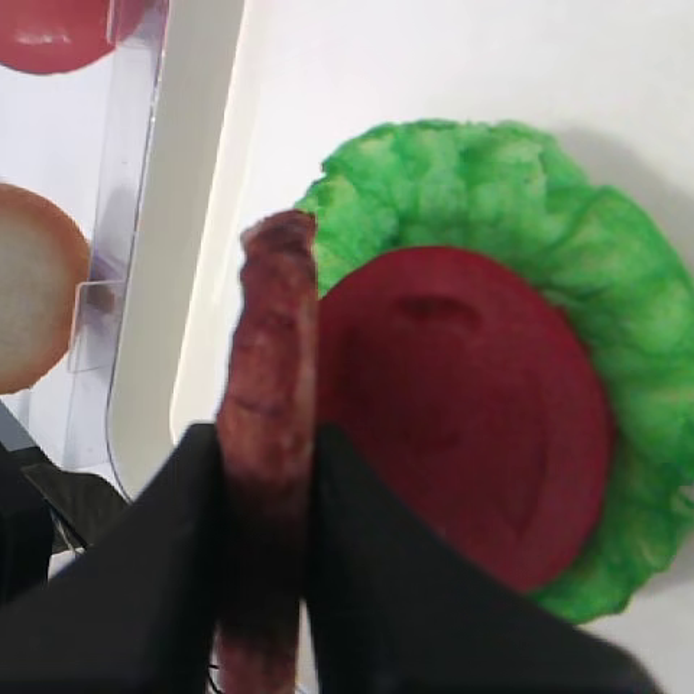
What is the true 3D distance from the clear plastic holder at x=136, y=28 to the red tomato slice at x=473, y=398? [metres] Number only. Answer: 0.176
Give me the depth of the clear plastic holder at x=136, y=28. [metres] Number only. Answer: 0.245
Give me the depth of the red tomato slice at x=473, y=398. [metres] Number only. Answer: 0.149
